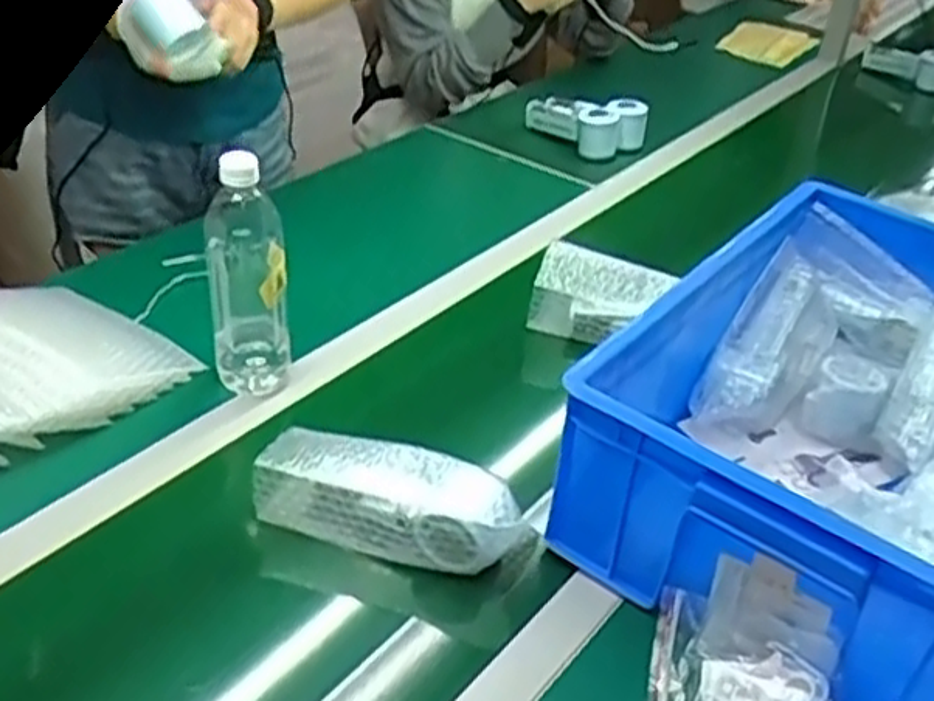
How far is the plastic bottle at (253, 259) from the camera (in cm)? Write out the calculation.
Opposite edges: (240, 150), (253, 396)
Physical size ≈ 21.6 cm
Apparent size = √((253 - 240)² + (396 - 150)²) = 246 px
Focal length ≈ 970 px
Distance = focal length × physical size / apparent size = 970 × 21.6 / 246 = 85.2 cm
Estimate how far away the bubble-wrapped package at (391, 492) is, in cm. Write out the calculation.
Opposite edges: (254, 461), (524, 537)
Physical size ≈ 21.9 cm
Apparent size = √((524 - 254)² + (537 - 461)²) = 280 px
Distance = focal length × physical size / apparent size = 970 × 21.9 / 280 = 75.9 cm
